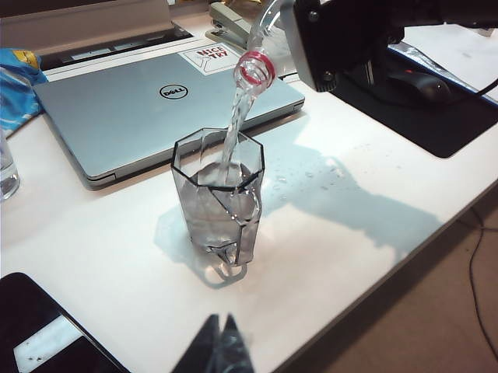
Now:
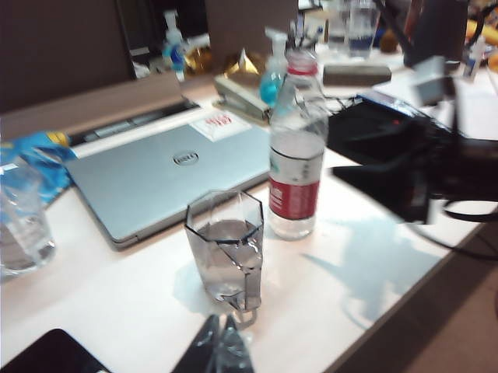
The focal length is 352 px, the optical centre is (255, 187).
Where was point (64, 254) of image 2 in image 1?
[29, 189]
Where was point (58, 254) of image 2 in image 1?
[23, 189]
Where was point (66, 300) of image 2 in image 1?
[31, 240]
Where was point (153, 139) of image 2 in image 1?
[137, 67]
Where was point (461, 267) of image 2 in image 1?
hidden
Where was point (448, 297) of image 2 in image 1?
[426, 257]
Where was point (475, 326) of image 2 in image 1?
[449, 287]
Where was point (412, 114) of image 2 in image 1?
[426, 64]
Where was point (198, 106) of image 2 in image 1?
[190, 36]
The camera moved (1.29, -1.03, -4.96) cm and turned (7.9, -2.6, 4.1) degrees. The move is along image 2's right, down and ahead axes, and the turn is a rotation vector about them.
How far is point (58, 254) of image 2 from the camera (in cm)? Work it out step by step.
In image 1: (23, 189)
Lens distortion: small
Corrected for the turn = (23, 189) rotated by (-7.9, 2.6, -4.1) degrees = (45, 253)
Parallax in x = 45 - 58 = -13 px
Pixels from centre = 45 - 255 = -210 px
Depth = (focal length · move right - pixels from centre · move ahead) / parallax = (352 · 1.29 - (-210) · (-4.96)) / (-13) = (454.08 - 1041.6) / (-13) = -587.52 / (-13) = 45.2 cm
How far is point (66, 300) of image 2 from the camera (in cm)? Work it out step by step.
In image 1: (31, 240)
Lens distortion: small
Corrected for the turn = (31, 240) rotated by (-7.9, 2.6, -4.1) degrees = (52, 304)
Parallax in x = 52 - 66 = -14 px
Pixels from centre = 52 - 255 = -203 px
Depth = (focal length · move right - pixels from centre · move ahead) / parallax = (352 · 1.29 - (-203) · (-4.96)) / (-14) = (454.08 - 1006.88) / (-14) = -552.8 / (-14) = 39.5 cm
